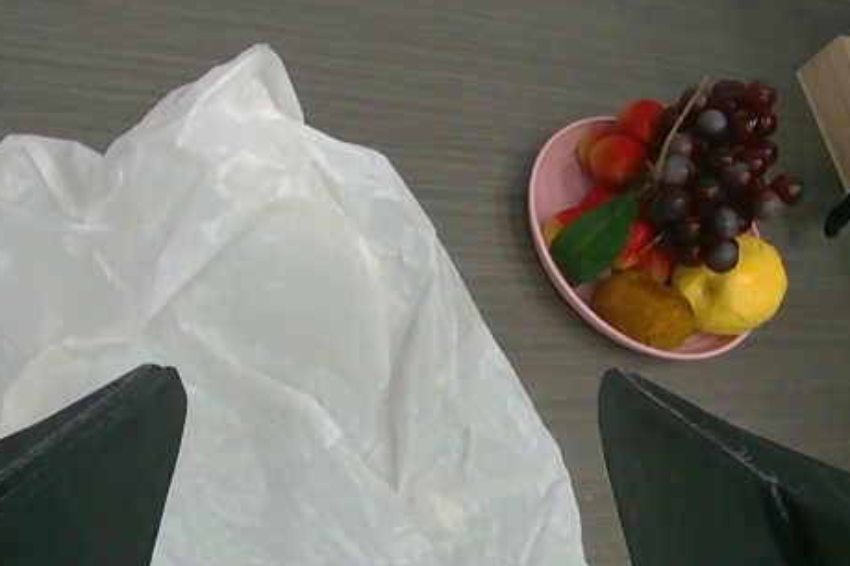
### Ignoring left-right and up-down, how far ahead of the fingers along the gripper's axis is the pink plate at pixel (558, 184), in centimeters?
About 32.8 cm

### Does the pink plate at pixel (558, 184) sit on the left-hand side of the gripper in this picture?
No

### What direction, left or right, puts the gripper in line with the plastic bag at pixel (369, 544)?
Left

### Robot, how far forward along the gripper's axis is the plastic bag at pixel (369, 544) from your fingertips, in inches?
About 1.7 in

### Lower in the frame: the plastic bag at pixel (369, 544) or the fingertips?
The plastic bag at pixel (369, 544)

